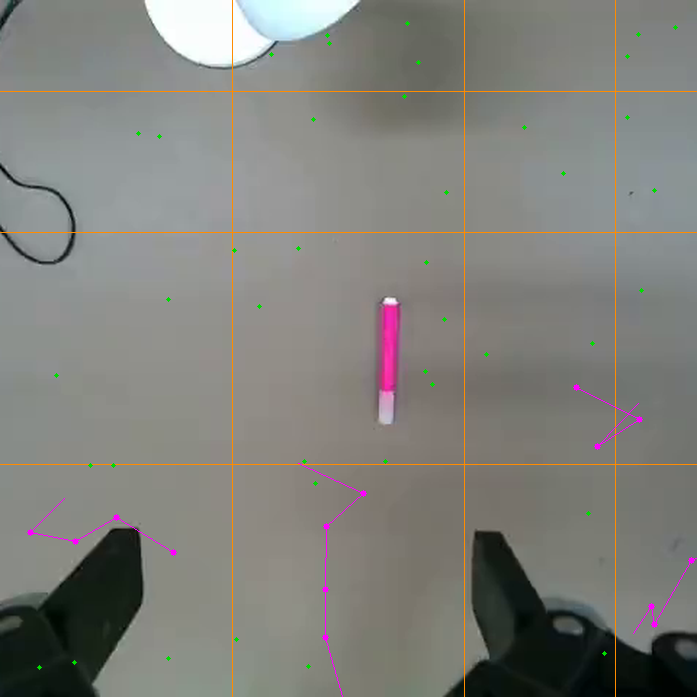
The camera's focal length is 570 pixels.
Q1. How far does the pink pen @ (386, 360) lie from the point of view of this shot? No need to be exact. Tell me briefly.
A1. From where the picture was taken, the pink pen @ (386, 360) is about 23 inches away.

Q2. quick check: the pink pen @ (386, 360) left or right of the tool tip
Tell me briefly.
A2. In this image, the pink pen @ (386, 360) sits on the gripper's right.

